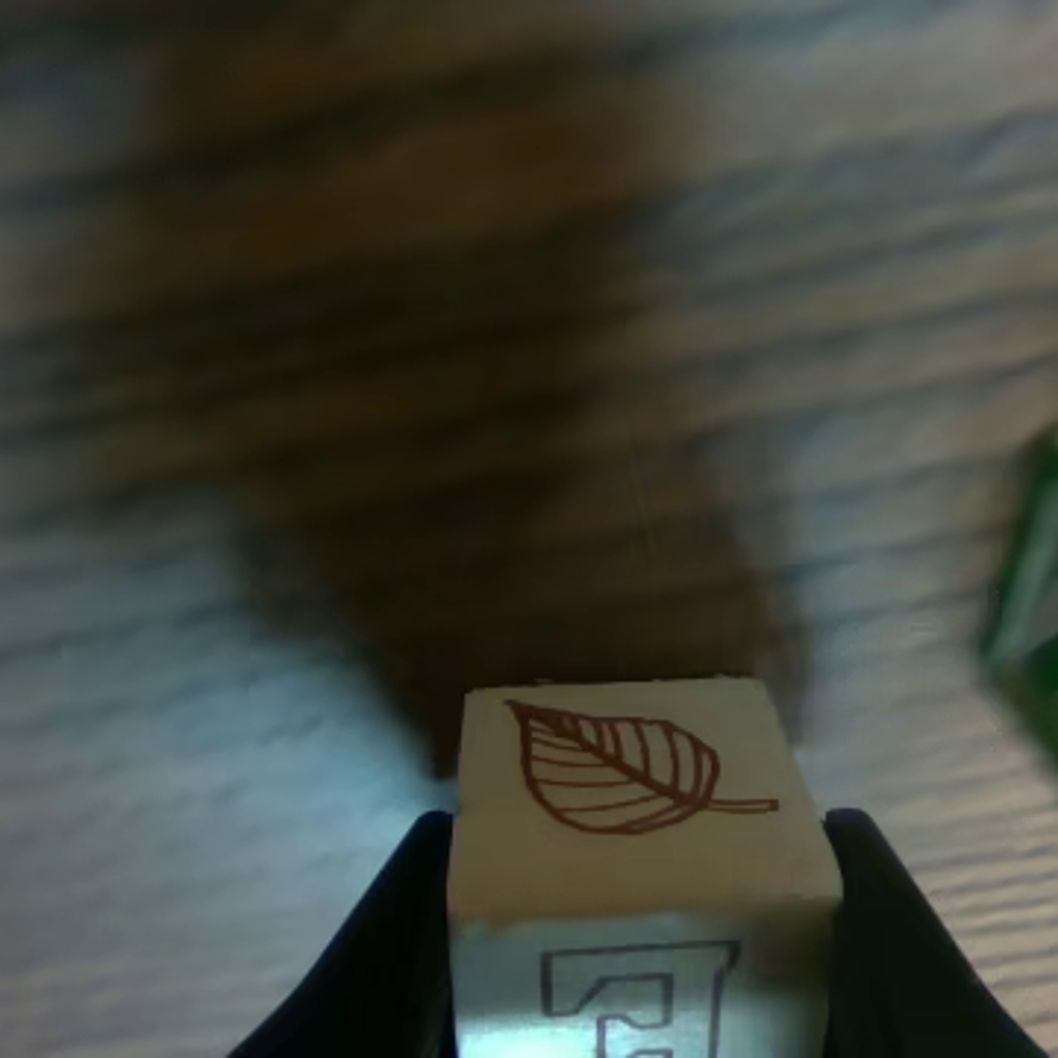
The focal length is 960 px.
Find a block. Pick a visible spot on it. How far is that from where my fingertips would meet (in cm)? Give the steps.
Where the fingertips would meet: pixel (619, 869), depth ≈ 9.5 cm
Block: pixel (642, 862), depth ≈ 7.4 cm
Forward = object depth - fingertip depth = 7.4 - 9.5 = -2.1 cm
Right of the fingertips ≈ 0.2 cm
Down from the fingertips ≈ -0.8 cm
Straight-line distance = √(forward² + right² + down²) = √((-2.1)² + 0.2² + (-0.8)²) = 2.3 cm
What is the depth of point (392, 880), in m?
0.075
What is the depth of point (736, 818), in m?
0.079
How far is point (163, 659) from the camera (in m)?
0.089
